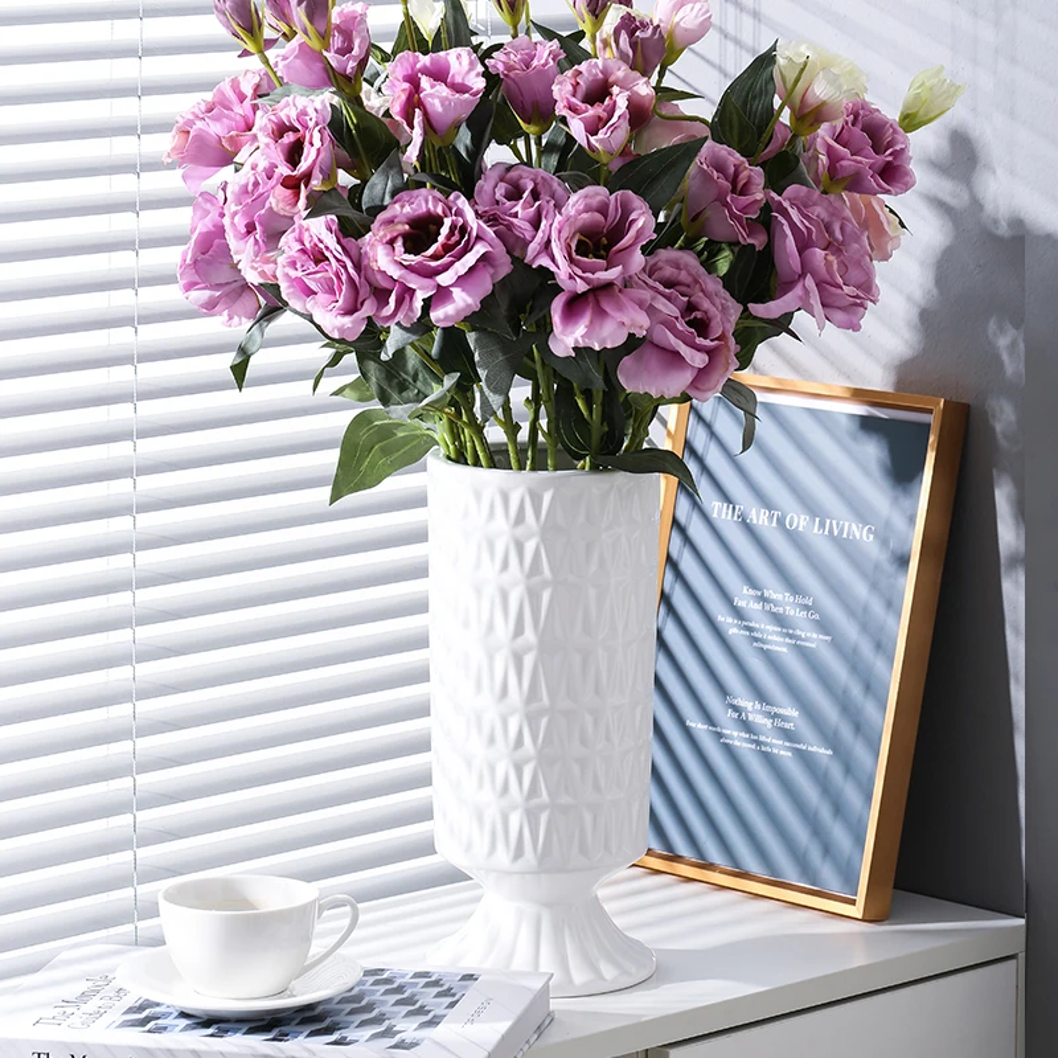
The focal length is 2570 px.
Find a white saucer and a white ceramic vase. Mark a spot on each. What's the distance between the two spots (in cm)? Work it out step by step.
White saucer: at (187, 1000), depth ≈ 147.2 cm
White ceramic vase: at (544, 710), depth ≈ 155.5 cm
Offset in the image plane ≈ 26.0 cm
Depth offset = 155.5 − 147.2 = 8.3 cm
Total distance = √(offset in the image plane² + depth offset²) = √(26.0² + 8.3²) = 27.3 cm
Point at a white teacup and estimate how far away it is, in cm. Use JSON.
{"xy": [245, 933], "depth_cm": 146.0}
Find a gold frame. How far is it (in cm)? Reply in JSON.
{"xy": [901, 665], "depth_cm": 169.8}
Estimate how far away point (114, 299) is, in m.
1.727
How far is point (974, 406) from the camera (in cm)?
171.5
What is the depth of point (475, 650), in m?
1.566
